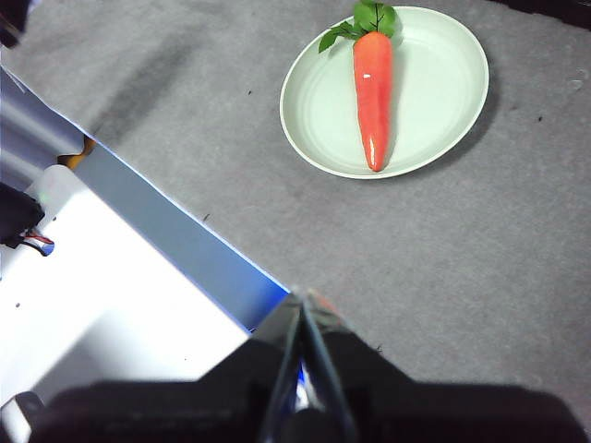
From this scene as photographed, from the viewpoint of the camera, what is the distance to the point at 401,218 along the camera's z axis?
1.218 feet

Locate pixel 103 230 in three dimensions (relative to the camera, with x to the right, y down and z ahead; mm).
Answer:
(-253, 13, 532)

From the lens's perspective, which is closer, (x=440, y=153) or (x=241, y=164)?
(x=440, y=153)

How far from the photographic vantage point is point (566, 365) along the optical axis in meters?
0.29

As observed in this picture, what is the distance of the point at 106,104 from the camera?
21.35 inches

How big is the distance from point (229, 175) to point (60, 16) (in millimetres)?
458

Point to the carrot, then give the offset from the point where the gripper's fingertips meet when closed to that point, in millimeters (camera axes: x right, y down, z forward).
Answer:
(374, 98), offset (66, -139, 253)

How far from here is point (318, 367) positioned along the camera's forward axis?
0.10 meters

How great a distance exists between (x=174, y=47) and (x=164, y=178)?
0.20m

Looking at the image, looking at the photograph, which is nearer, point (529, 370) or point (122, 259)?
point (529, 370)

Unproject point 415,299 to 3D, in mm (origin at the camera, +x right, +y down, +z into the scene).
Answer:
(92, 65, 342)

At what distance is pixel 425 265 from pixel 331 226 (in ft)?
0.30

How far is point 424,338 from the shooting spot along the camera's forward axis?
1.081 feet

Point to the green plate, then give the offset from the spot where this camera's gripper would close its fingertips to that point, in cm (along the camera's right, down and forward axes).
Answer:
(452, 88), offset (14.3, -15.2, 26.4)

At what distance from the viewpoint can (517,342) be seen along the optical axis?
30.9 cm

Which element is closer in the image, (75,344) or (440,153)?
(440,153)

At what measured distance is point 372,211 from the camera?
382 millimetres

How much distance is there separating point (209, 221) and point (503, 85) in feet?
1.03

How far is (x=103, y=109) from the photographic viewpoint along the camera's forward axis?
540mm
